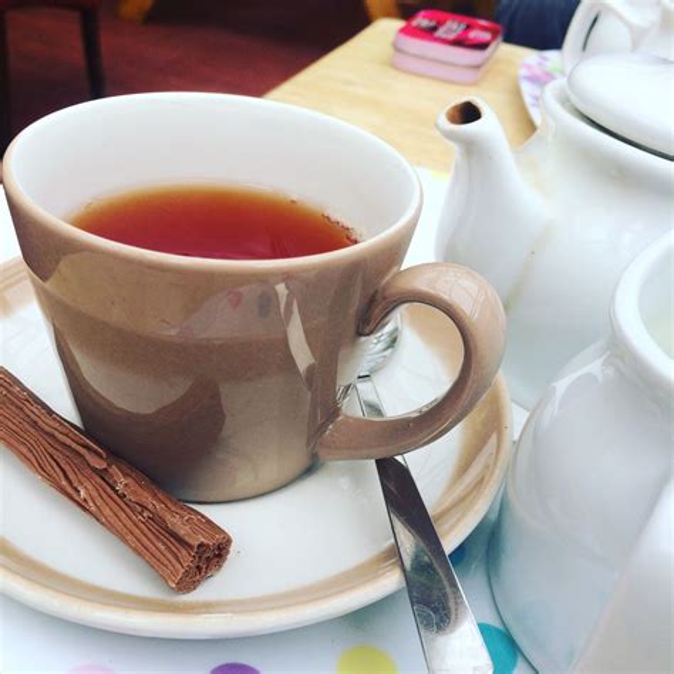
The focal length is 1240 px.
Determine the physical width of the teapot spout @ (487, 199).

3 centimeters

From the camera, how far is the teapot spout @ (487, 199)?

43 centimeters

